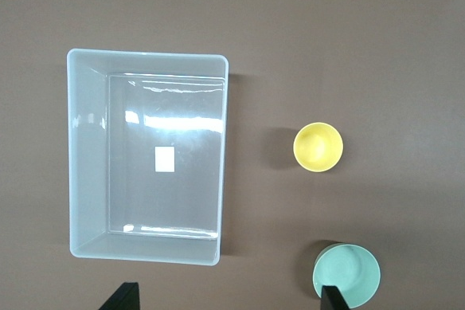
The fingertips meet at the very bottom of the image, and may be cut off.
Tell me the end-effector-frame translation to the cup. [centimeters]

13 centimetres right, 10 centimetres up, 40 centimetres forward.

